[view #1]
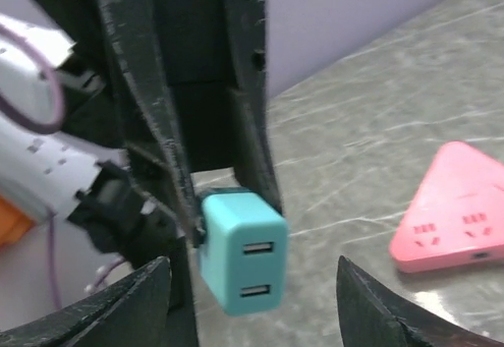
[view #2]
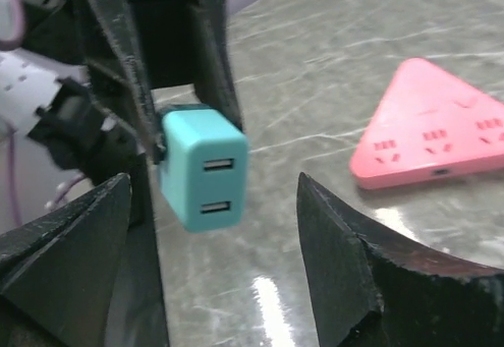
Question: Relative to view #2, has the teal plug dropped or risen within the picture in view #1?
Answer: dropped

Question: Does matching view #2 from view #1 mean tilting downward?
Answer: yes

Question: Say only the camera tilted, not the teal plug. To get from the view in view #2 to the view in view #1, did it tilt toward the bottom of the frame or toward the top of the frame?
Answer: toward the top of the frame

